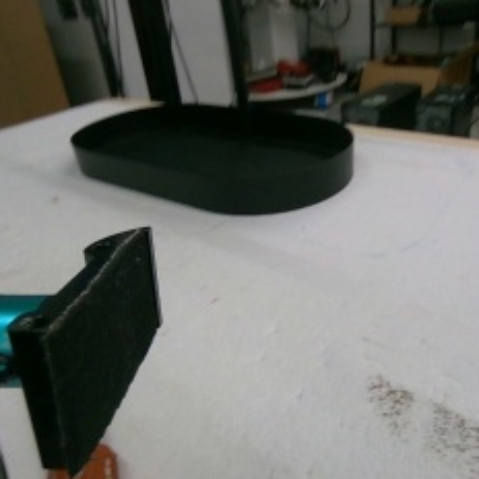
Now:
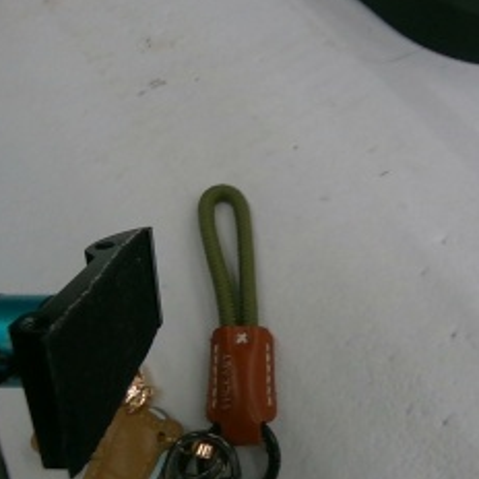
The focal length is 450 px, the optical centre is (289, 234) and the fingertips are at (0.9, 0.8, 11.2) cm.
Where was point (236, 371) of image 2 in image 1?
out of view
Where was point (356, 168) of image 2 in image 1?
[190, 304]
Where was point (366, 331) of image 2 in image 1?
[216, 420]
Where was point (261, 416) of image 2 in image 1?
out of view
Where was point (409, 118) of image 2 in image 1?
[231, 259]
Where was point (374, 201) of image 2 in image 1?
[209, 321]
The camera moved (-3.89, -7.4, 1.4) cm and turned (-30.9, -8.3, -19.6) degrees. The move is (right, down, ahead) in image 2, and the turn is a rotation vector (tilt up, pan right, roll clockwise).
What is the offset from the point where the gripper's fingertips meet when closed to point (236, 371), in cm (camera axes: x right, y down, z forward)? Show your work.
Same point in image 1: out of view, so can't triangulate
Estimated depth ~ 15.5 cm
Right of the camera = (x - centre x) * depth / focal length = (236 - 289) * 15.5 / 450 = -1.8 cm
Down from the camera = (y - centre y) * depth / focal length = (371 - 234) * 15.5 / 450 = 4.7 cm
Offset = (right, down, depth) - fingertips = (-1.8, 4.7, 15.5) - (0.9, 0.8, 11.2) = (-2.7, 3.9, 4.3) cm
Between the fingers? no
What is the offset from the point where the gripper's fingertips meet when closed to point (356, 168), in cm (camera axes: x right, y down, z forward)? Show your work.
Same point in image 1: (190, 304)
Lens distortion: small
With the camera's turn undone = (190, 304) rotated by (30.9, 8.3, 19.6) degrees = (277, 28)
Shift in y = 28 - 168 = -140 px
Pixels from centre = 28 - 234 = -206 px
Depth = (focal length * move down - pixels from centre * move ahead) / shift = (450 * (-7.4) - (-206) * 1.4) / (-140) = (-3330 - (-288.4)) / (-140) = -3041.6 / (-140) = 21.7 cm
Right of the camera = (x - centre x) * depth / focal length = (356 - 289) * 21.7 / 450 = 3.2 cm
Down from the camera = (y - centre y) * depth / focal length = (168 - 234) * 21.7 / 450 = -3.2 cm
Offset = (right, down, depth) - fingertips = (3.2, -3.2, 21.7) - (0.9, 0.8, 11.2) = (2.3, -4.0, 10.5) cm
Between the fingers? no
